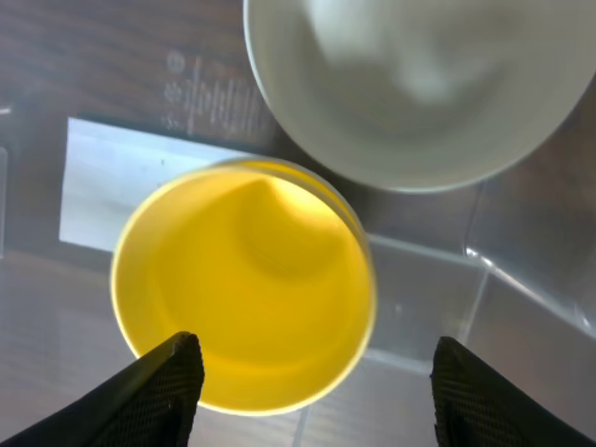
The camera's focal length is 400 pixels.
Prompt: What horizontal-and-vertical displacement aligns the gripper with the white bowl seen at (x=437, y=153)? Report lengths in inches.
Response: right 2.0 inches / up 1.1 inches

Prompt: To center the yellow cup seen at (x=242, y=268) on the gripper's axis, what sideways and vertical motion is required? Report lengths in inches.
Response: left 1.4 inches / down 1.4 inches

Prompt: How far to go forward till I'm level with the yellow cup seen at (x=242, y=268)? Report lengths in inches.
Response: 4.1 inches

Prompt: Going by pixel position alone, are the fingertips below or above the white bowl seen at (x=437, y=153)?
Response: below

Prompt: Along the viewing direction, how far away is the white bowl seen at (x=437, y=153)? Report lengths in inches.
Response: 6.6 inches

